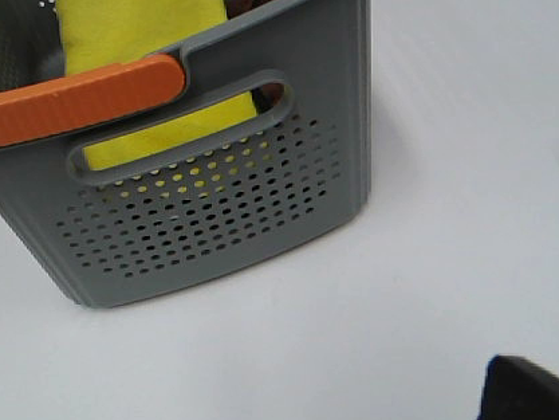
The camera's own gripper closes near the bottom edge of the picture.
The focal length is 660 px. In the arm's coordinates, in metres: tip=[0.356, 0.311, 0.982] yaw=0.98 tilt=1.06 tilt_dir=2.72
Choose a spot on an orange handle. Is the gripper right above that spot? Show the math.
Orange handle: pixel (34, 101)
Going straight down, the gripper lands: below the picture
Offset right in the picture: about -0.096 m
Offset up in the picture: about 0.170 m
Picture right, in the arm's axes = (cos(yaw), sin(yaw)) = (cos(0.98), sin(0.98)) = (0.557, 0.830)
Picture up, in the arm's axes = (-sin(yaw), cos(yaw)) = (-0.830, 0.557)
Move = offset right * picture right + offset up * picture up = -0.096 * (0.557, 0.830) + 0.170 * (-0.830, 0.557) = (-0.195, 0.015) m
Goal = tip + move = (0.356, 0.311) + (-0.195, 0.015) = (0.161, 0.326) m
Distance to move = sqrt((-0.195)^2 + 0.015^2) = 0.196 m
Lined up (within 0.02 m)? 0.196 >= 0.02, so no
